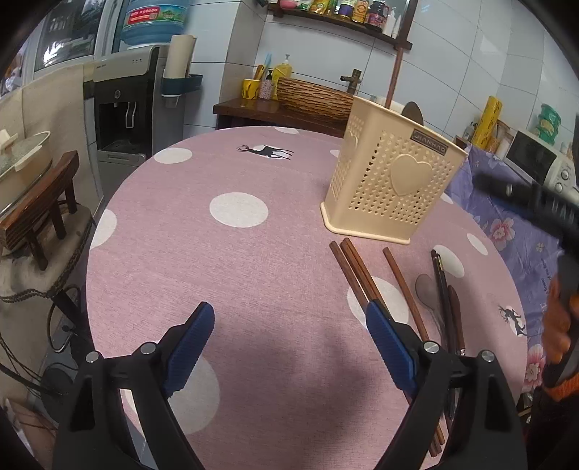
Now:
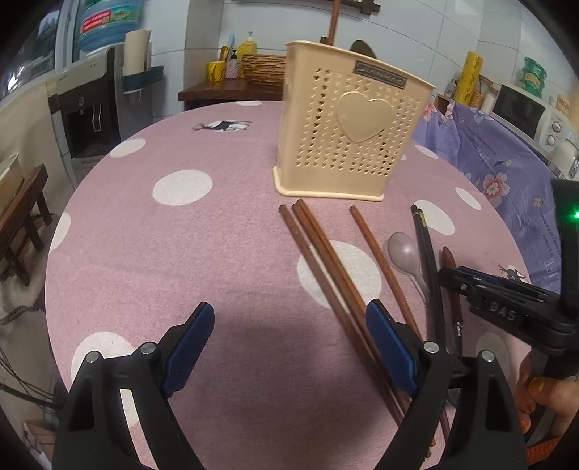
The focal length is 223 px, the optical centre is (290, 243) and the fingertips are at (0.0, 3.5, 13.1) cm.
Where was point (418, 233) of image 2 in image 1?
[436, 275]
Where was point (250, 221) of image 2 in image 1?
[306, 252]
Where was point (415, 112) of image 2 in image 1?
[449, 175]
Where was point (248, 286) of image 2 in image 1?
[310, 309]
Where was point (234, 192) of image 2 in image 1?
[289, 223]
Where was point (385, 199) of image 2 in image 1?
[411, 242]
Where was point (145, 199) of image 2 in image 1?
[203, 215]
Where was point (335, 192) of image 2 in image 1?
[373, 233]
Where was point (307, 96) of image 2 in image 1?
[371, 153]
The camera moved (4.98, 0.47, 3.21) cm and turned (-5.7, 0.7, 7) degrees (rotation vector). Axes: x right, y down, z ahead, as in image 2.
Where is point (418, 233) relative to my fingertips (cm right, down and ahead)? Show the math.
In image 1: (436, 275)
Lens distortion: too large to triangulate
Depth ~ 22.1 cm
Right of the camera ~ 14.5 cm
Down from the camera ~ -1.1 cm
Offset = (right, down, depth) - fingertips = (14.5, -1.1, 22.1) - (0.0, 3.5, 13.1) = (14.5, -4.6, 9.0) cm
If I closed now, would that point be between the fingertips? no
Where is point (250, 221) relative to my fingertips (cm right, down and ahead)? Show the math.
In image 1: (306, 252)
Lens distortion: small
With the camera's turn undone = (306, 252) rotated by (5.7, -0.7, -7) degrees = (303, 228)
Parallax in x = 303 - 250 = 53 px
Pixels from centre = 303 - 290 = 13 px
Depth = (focal length * move right - pixels from centre * move ahead) / parallax = (223 * 4.98 - 13 * 3.21) / 53 = (1110.54 - 41.73) / 53 = 1068.81 / 53 = 20.2 cm
Right of the camera = (x - centre x) * depth / focal length = (250 - 290) * 20.2 / 223 = -3.6 cm
Down from the camera = (y - centre y) * depth / focal length = (221 - 243) * 20.2 / 223 = -2.0 cm
Offset = (right, down, depth) - fingertips = (-3.6, -2.0, 20.2) - (0.0, 3.5, 13.1) = (-3.6, -5.5, 7.1) cm
If I closed now, would that point be between the fingertips? no
